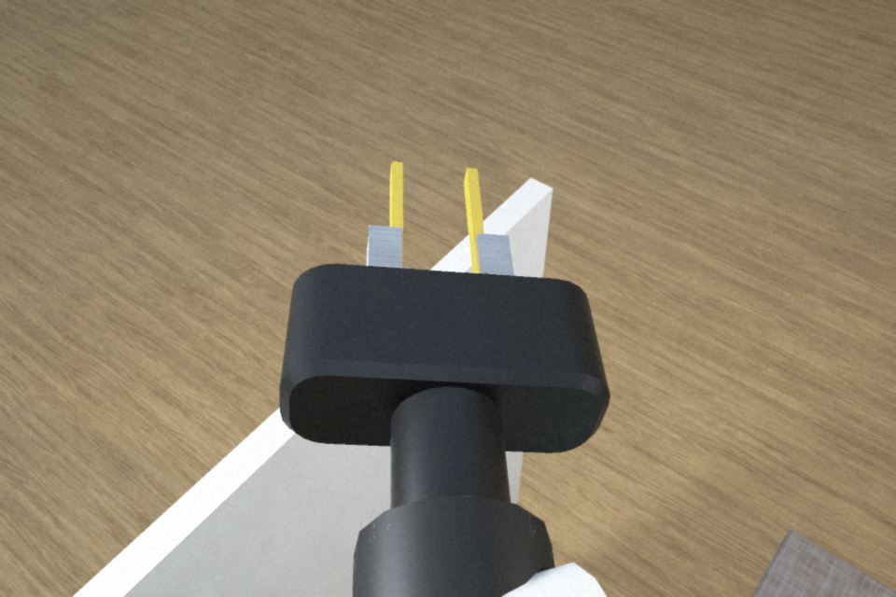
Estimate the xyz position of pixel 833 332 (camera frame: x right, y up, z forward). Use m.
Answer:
(0.760, -0.067, 1.656)

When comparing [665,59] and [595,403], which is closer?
[595,403]

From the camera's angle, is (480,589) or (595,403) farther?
(595,403)

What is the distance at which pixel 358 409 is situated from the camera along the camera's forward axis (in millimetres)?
335

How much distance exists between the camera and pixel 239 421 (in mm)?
1526

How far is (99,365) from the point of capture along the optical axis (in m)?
1.614

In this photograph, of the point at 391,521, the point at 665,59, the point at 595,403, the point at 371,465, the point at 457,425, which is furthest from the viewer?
the point at 665,59

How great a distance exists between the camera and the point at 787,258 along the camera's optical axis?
5.882 ft

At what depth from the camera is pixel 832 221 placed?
1.870 meters

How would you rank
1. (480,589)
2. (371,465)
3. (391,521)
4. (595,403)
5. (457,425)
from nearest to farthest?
(480,589) → (391,521) → (457,425) → (595,403) → (371,465)

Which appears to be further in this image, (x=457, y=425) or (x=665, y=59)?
(x=665, y=59)

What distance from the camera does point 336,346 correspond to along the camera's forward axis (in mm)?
325

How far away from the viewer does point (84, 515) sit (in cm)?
140.2

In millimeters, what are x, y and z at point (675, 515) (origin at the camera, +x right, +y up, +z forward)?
(377, -360, 1395)

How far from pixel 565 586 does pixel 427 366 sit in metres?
0.105

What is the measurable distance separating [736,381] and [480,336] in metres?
1.355

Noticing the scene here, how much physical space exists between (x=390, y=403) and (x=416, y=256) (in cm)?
147.9

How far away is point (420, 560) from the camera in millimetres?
261

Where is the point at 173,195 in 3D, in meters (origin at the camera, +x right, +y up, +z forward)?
(-0.636, 0.239, 1.944)

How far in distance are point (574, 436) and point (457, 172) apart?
167.8 cm

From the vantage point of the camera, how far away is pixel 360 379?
32.2cm

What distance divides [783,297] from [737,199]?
0.995 ft

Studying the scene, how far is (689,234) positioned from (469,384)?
1.614 m
